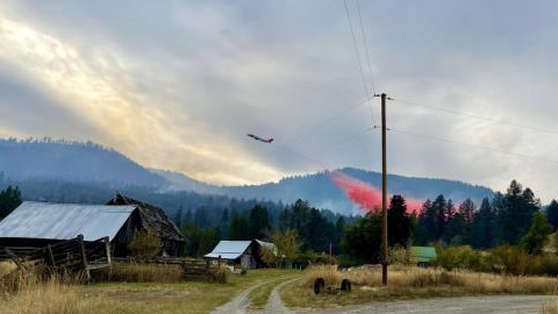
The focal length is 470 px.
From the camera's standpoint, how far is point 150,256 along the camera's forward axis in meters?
39.6

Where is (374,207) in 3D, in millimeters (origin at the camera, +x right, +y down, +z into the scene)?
(16125, 8522, 78568)

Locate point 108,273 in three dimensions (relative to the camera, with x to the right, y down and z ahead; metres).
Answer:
(-10.97, 7.56, 30.82)

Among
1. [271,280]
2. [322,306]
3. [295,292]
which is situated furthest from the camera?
[271,280]

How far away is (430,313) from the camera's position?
1650cm

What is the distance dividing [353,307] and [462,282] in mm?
11714

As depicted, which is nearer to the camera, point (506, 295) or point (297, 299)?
point (297, 299)

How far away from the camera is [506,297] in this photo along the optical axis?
24.6 meters

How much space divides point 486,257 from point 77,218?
40946mm

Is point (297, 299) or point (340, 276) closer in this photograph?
point (297, 299)

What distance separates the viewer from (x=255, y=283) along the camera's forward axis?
35.5 metres

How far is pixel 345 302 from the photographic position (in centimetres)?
1931

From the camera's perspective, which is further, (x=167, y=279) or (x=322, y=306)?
(x=167, y=279)

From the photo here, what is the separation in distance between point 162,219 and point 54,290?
44133 mm

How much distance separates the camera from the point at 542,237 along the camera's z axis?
66409 mm

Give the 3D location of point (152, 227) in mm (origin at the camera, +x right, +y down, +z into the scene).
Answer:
(-12844, 7212, 48702)

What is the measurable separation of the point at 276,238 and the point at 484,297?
55.8 m

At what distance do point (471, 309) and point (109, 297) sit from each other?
15422mm

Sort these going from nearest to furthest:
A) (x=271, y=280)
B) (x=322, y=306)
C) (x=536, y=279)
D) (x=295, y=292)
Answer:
(x=322, y=306), (x=295, y=292), (x=536, y=279), (x=271, y=280)

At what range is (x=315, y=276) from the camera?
26904 mm

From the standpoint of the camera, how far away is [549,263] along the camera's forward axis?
40.2 m

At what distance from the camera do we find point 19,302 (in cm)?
1155

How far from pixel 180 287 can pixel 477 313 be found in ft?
54.6
